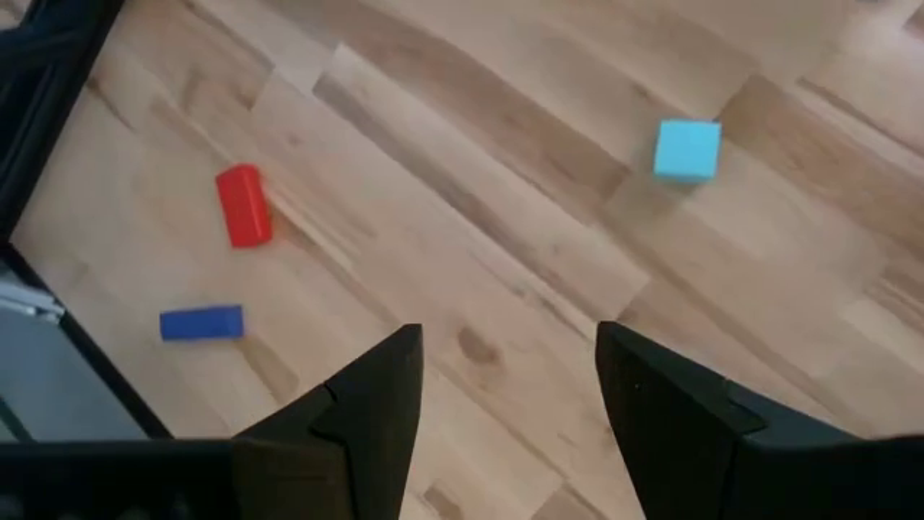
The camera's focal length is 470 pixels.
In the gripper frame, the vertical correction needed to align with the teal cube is 2.4cm up.
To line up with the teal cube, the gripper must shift right.
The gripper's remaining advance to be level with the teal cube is 16.0cm.
